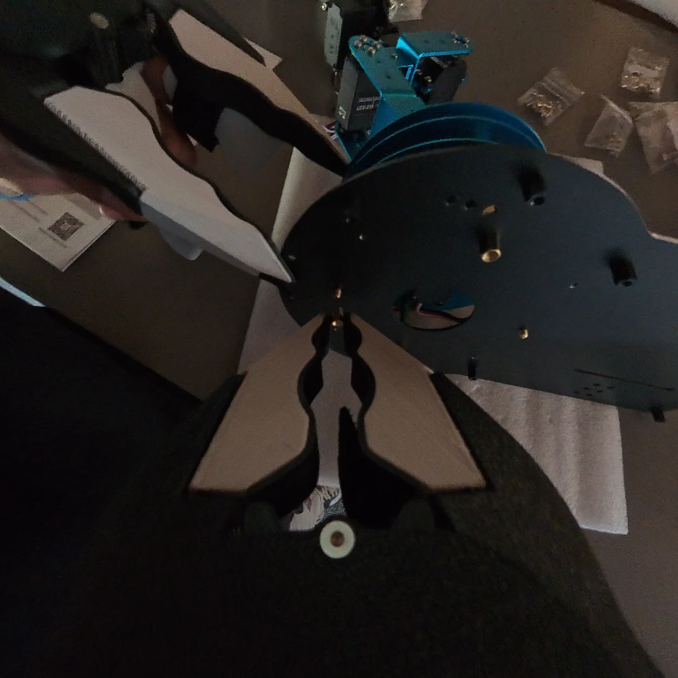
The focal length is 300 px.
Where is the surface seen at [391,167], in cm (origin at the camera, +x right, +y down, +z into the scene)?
(1.6, -5.3, 9.5)

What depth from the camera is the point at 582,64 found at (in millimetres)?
319

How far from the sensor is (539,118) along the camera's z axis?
0.298 m

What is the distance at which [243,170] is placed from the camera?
0.638ft

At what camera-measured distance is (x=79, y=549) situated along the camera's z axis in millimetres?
151

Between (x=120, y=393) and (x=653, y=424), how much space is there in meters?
0.385

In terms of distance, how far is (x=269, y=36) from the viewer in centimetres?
31.7

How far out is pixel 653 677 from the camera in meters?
0.039

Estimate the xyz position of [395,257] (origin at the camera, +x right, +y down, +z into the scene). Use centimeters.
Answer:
(2.4, -3.3, 12.7)

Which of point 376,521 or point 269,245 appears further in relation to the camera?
point 376,521

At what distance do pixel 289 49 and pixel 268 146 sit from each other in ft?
0.753

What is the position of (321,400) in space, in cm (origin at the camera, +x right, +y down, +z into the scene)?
(-1.2, 4.5, 21.7)

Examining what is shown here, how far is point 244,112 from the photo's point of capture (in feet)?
0.514

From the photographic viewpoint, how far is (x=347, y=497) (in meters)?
0.202

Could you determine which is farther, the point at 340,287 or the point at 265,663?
the point at 340,287

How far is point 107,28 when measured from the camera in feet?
0.389

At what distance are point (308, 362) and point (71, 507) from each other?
0.551 ft

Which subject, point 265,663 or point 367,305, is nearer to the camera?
point 265,663

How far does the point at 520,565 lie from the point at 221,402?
7.6 centimetres

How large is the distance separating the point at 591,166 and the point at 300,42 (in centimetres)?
30.9

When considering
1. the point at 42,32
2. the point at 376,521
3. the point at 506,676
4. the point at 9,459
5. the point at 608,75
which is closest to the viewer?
the point at 506,676

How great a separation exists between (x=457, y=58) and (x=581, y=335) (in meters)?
0.243

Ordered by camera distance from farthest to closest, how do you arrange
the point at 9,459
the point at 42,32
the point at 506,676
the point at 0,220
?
the point at 0,220, the point at 9,459, the point at 42,32, the point at 506,676
